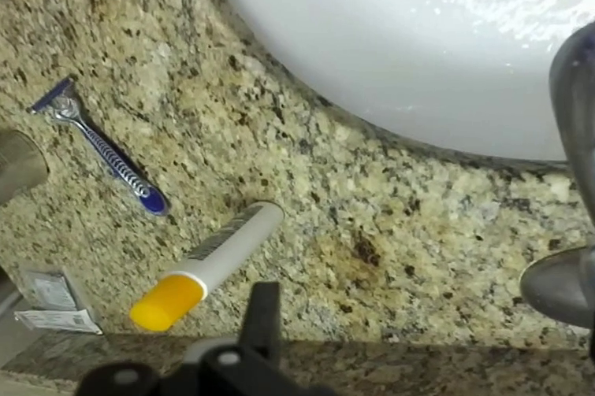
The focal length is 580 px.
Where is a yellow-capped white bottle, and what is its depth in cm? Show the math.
Position in the image: (232, 253)
Opposite edges: (139, 326), (277, 205)
Span in the image = sqrt((277 - 139)^2 + (326 - 205)^2) = 184 px
True span ≈ 11.8 cm
Depth = focal length * true span / span in the image = 580 * 11.8 / 184 = 37.2 cm
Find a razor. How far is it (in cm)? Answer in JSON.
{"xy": [105, 149], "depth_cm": 44.8}
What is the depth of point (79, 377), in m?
0.588
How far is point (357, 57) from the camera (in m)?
0.348
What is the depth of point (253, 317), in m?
0.134
